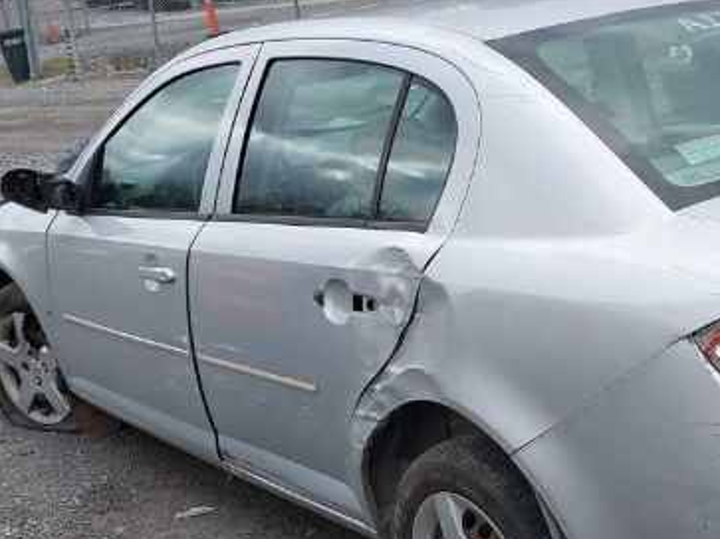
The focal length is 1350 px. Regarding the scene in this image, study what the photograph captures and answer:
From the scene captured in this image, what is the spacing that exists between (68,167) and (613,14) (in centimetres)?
234

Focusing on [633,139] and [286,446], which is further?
[286,446]

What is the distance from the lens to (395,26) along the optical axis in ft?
12.1

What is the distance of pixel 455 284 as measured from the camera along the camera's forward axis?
3.05m

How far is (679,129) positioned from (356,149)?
87 centimetres

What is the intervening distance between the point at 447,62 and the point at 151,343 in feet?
5.07

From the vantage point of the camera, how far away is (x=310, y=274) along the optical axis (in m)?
3.52

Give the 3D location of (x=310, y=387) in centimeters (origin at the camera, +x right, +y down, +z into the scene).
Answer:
(-13, 31, 359)

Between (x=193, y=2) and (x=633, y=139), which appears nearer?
(x=633, y=139)

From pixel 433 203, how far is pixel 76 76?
69.7ft

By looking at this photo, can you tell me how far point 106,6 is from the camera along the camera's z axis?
37.6m

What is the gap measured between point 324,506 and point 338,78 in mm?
1186

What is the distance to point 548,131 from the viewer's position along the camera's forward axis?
306 cm

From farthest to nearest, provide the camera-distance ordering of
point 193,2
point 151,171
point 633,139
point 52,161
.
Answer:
1. point 193,2
2. point 52,161
3. point 151,171
4. point 633,139

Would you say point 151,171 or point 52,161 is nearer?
point 151,171

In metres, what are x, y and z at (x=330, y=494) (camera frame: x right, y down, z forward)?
(-0.08, 0.62, 3.71)

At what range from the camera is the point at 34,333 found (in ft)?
18.2

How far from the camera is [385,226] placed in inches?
133

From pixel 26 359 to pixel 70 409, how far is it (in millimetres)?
275

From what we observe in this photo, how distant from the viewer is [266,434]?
12.8 ft

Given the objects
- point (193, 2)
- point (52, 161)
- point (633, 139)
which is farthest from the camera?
point (193, 2)

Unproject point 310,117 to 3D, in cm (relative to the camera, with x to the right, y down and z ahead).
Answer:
(-13, -42, 382)

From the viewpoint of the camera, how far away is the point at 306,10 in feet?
86.2
